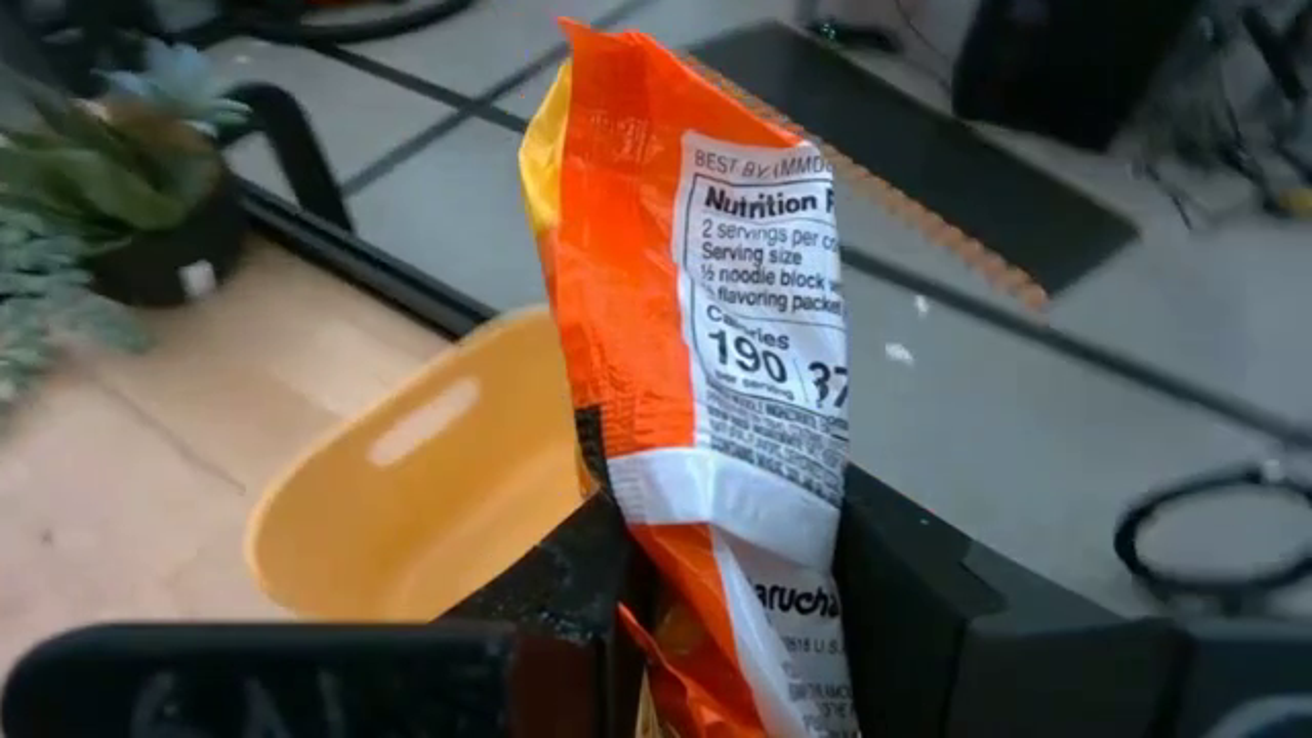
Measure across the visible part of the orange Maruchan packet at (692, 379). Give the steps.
Physical size ≈ 3.5 cm
Opposite edges: (573, 391), (846, 364)
Size in the image = √((846 − 573)² + (391 − 364)²) = 274 px
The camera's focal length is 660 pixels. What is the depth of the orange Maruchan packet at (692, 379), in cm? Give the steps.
Depth = focal length × physical size ÷ size in the image = 660 × 3.5 ÷ 274 = 8.4 cm
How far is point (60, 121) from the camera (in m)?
0.275
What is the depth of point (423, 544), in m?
0.264
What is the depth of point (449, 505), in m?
0.268
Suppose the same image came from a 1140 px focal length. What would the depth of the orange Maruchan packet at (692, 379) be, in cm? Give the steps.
Depth = focal length × physical size ÷ size in the image = 1140 × 3.5 ÷ 274 = 14.6 cm
